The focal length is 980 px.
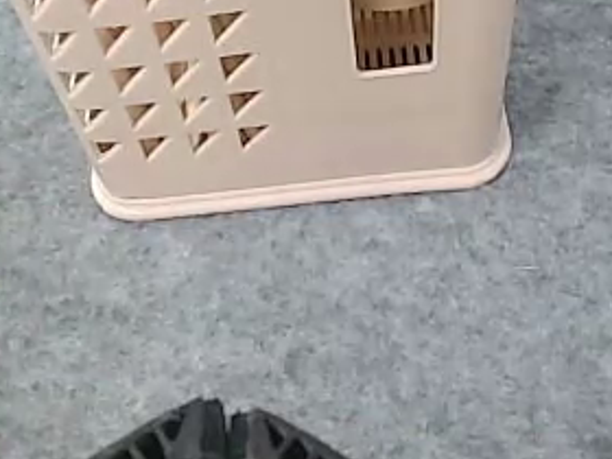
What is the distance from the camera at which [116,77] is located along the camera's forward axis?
0.287 m

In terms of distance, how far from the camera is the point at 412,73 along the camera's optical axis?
289mm

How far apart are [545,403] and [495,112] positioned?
3.65 inches

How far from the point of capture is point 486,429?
0.278 metres

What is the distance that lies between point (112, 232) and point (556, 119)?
6.18 inches

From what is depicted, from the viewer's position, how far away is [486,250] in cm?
31.3

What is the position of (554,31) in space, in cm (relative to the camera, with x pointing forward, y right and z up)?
(36.6, 9.1, 7.3)

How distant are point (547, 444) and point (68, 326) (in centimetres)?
15.2

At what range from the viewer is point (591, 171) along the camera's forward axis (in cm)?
32.7

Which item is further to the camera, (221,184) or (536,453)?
(221,184)

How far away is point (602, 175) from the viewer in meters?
0.325

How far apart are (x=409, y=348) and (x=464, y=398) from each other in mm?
23

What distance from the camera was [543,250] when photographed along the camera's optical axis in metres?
0.311

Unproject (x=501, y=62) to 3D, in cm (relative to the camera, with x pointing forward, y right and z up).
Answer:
(29.6, 5.8, 5.0)

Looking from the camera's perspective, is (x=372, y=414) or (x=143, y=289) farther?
(x=143, y=289)

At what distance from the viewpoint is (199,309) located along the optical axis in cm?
31.3

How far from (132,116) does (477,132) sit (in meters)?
0.108

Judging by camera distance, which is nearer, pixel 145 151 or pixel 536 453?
pixel 536 453

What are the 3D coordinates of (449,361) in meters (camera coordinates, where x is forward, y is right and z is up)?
(0.292, 0.043, -0.039)

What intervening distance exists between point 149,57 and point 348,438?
0.401 ft

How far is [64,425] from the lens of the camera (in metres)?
0.295
